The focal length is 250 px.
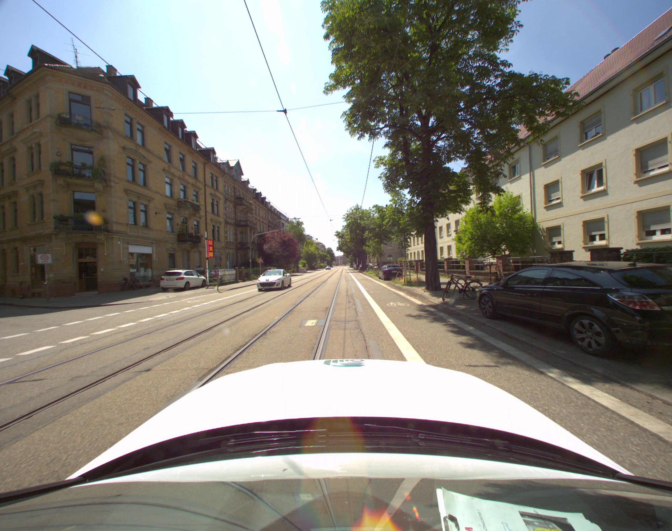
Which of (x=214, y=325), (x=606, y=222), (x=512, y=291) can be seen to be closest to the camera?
(x=512, y=291)

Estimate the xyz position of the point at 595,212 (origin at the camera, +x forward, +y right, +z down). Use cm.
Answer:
(1434, 1454, -291)

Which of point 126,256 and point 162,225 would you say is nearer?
point 126,256

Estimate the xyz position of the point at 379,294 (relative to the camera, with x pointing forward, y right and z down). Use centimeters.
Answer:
(1180, 182, 142)

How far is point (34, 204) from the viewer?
19.0m

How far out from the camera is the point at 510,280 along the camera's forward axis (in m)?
5.74

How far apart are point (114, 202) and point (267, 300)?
17.6 metres

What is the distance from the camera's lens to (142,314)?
8.51 metres

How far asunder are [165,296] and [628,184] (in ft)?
85.0

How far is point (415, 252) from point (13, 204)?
52184 mm

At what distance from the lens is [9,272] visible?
2066cm

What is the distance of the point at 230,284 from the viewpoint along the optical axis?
21972mm

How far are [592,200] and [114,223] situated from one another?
3215 cm

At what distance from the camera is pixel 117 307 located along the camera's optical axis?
10.8 meters

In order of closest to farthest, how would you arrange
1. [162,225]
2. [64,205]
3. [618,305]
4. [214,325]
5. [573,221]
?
[618,305] < [214,325] < [573,221] < [64,205] < [162,225]

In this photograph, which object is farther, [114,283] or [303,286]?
[114,283]

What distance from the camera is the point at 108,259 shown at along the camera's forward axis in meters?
18.9

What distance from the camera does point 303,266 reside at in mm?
66263

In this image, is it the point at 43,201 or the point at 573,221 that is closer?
the point at 573,221

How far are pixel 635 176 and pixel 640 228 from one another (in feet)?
8.24

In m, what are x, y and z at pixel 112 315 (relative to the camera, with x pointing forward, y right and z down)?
(8.49, -7.70, 1.73)

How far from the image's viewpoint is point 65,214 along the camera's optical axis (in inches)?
663

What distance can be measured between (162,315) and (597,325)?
34.8 feet
